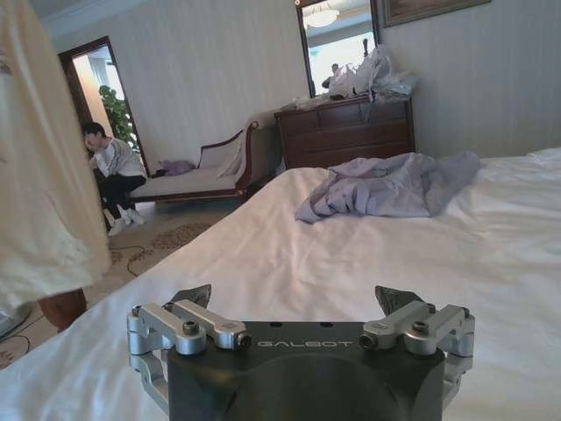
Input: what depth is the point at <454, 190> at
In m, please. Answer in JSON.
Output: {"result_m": 0.99}
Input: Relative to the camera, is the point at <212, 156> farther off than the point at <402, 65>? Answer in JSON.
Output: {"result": true}
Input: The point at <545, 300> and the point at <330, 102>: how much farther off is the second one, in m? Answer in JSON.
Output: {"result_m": 2.40}
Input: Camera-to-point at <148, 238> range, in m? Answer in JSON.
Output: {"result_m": 3.23}
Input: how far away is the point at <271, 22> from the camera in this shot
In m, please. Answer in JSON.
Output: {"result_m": 3.28}
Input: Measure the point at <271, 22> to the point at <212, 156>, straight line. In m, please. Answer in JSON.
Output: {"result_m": 1.52}
